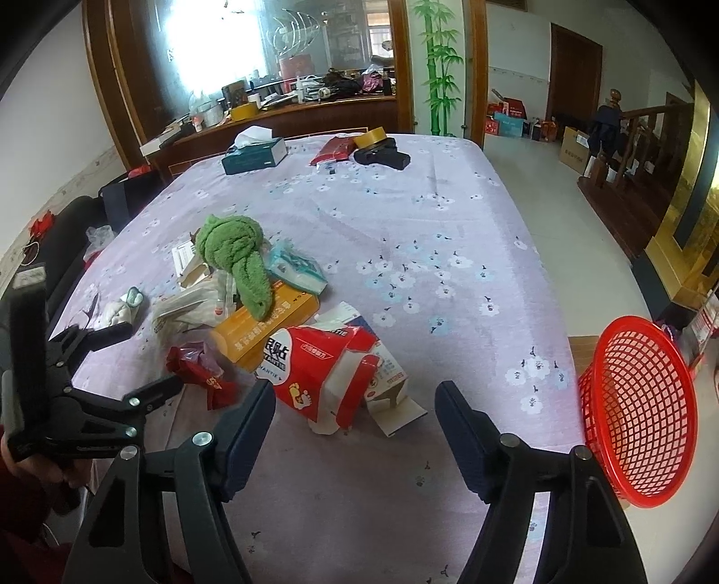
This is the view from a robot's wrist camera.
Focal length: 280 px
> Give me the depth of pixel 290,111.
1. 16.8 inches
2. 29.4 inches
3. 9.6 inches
2.
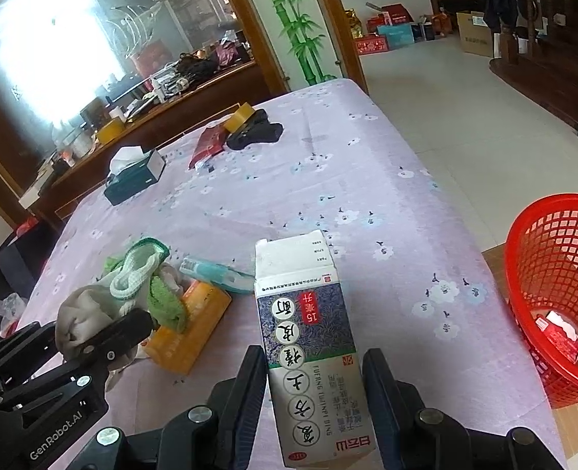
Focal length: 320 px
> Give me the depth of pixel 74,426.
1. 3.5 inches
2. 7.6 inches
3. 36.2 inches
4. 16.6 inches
1.
